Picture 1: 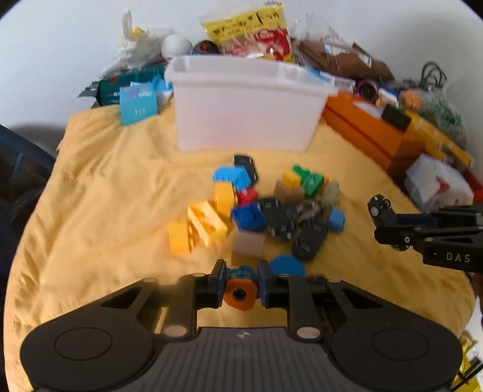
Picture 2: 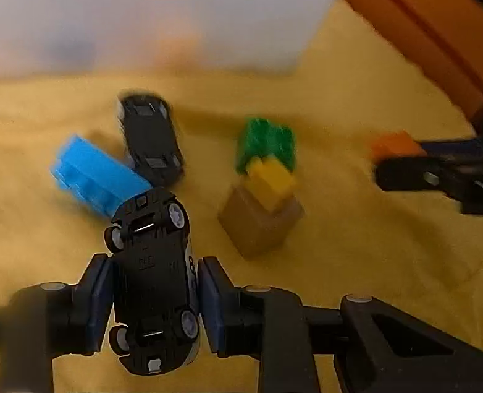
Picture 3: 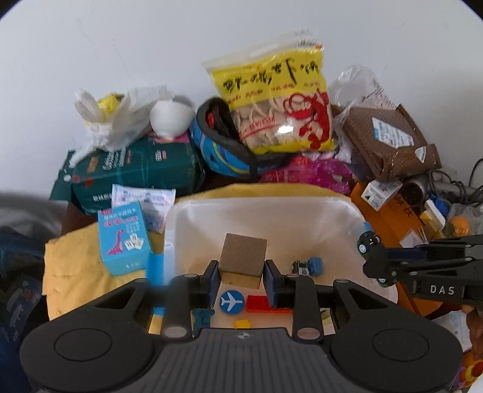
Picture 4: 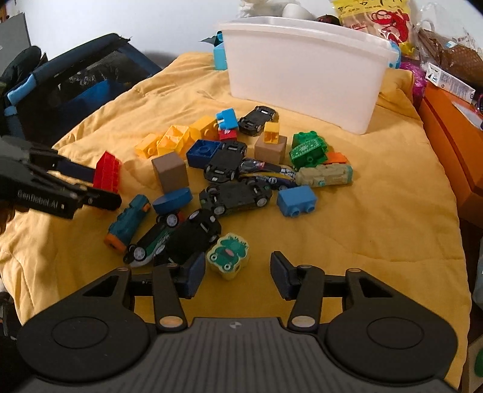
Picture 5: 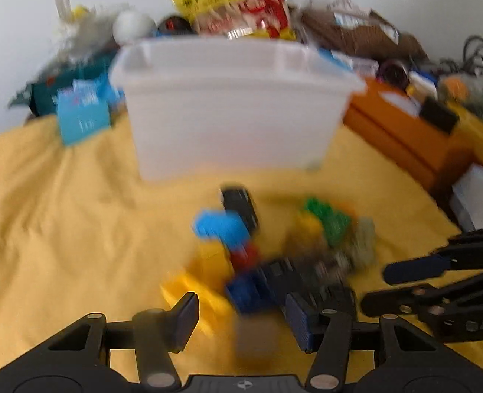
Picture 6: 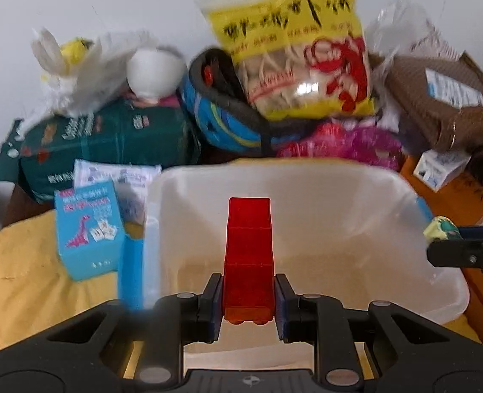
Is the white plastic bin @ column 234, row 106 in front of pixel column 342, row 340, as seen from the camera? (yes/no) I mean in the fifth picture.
No.
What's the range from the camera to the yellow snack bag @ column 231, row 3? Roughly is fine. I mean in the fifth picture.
0.52 m.
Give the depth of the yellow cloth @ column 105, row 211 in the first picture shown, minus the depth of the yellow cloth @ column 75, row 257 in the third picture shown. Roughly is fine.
-0.06 m.
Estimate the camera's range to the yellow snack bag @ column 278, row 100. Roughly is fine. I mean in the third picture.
0.43 m.
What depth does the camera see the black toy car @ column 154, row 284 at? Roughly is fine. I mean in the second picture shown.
0.14 m.
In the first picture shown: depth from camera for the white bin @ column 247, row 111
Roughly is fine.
0.33 m.
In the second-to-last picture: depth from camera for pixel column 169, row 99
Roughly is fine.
0.25 m.
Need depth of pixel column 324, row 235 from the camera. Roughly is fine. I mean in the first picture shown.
0.26 m.
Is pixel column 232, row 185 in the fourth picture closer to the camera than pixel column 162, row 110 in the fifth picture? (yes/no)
Yes.
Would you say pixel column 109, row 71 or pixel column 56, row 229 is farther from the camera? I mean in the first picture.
Pixel column 109, row 71.
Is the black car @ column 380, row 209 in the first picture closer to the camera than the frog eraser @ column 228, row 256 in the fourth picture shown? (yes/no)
No.
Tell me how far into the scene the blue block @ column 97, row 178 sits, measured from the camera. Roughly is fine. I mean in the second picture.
0.21 m.
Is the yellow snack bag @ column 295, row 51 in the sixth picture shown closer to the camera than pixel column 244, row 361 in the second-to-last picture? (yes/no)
No.
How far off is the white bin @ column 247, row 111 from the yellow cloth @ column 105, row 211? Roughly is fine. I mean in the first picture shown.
0.25 m.
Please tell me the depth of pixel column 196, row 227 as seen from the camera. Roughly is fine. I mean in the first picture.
0.24 m.
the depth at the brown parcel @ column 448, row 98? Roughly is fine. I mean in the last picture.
0.43 m.
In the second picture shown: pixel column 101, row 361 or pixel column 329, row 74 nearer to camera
Pixel column 101, row 361.
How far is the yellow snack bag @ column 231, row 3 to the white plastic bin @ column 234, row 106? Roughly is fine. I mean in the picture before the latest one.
0.43 m.
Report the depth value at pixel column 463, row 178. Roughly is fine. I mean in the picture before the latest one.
0.34 m.
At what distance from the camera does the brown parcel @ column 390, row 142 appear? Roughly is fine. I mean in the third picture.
0.41 m.
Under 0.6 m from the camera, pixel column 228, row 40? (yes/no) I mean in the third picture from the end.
Yes.
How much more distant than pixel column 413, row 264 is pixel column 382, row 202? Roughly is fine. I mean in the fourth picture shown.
0.05 m.
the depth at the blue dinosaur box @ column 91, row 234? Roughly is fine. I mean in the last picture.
0.33 m.
